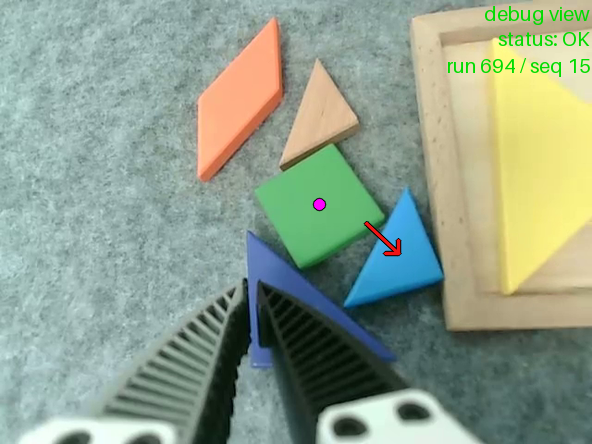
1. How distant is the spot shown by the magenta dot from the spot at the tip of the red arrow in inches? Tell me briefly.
Approximately 1.3 inches.
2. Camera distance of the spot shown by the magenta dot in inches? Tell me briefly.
Looks like 5.9 inches.
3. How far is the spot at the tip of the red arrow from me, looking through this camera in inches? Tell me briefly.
5.4 inches or so.
